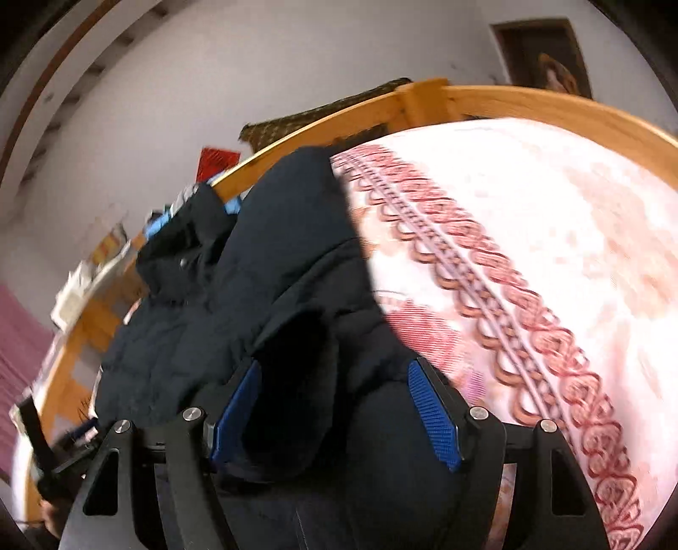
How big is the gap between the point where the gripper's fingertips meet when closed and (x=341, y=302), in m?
0.054

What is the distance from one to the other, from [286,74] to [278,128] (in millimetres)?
448

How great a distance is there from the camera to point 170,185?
5.576 ft

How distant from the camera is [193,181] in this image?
1736mm

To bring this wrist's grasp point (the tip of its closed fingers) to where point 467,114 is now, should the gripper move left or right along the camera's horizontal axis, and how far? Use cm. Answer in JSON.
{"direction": "right", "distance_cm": 24.0}

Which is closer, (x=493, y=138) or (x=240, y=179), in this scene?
(x=493, y=138)

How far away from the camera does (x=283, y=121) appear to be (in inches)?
62.46

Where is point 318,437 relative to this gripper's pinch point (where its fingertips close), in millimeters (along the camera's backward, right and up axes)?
(14, -9, -36)

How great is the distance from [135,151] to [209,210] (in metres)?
2.102

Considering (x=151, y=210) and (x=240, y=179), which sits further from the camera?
(x=151, y=210)

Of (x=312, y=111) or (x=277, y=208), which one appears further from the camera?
(x=312, y=111)

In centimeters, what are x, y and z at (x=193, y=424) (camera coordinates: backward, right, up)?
(-6.4, -4.3, -4.1)

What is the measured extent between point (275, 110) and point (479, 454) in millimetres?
2087

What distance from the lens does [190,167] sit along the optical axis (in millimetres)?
1660

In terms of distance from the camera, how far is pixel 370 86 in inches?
59.50

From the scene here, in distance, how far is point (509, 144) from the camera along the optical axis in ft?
0.459

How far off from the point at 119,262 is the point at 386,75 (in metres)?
2.096

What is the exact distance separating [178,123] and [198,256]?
6.272ft

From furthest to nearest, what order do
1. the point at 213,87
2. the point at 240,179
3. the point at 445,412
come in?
1. the point at 213,87
2. the point at 240,179
3. the point at 445,412

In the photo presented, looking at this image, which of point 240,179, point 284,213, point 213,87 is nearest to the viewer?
point 284,213

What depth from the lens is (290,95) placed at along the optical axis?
148.5 cm

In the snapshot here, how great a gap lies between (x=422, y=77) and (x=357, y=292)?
226.7 cm

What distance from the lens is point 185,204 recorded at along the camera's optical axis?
363mm

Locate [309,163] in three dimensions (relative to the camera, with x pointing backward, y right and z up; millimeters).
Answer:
(-229, -24, 125)

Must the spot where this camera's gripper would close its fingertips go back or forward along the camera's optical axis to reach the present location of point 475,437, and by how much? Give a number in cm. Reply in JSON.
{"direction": "back", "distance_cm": 6.9}

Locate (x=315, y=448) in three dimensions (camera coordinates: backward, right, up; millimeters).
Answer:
(-114, -10, -78)

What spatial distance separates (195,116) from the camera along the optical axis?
141.9 cm
